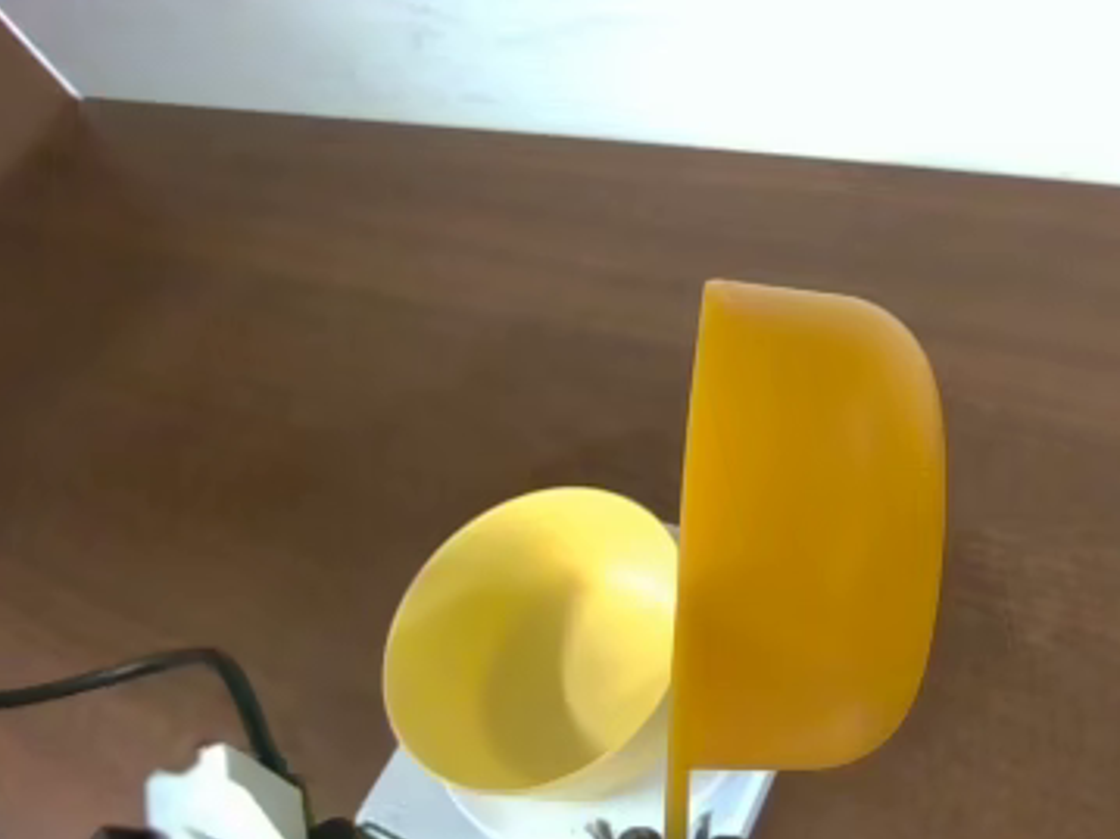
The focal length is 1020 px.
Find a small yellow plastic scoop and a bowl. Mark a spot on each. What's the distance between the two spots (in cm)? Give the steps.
Small yellow plastic scoop: at (812, 519), depth ~ 10.1 cm
Bowl: at (528, 640), depth ~ 41.1 cm
Difference in the image plane ~ 9.5 cm
Depth difference = 41.1 - 10.1 = 31.0 cm
Distance = sqrt(difference in the image plane**2 + depth difference**2) = sqrt(9.5**2 + 31.0**2) = 32.4 cm
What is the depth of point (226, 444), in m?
0.603
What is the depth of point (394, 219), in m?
0.677
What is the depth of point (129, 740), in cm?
50.2
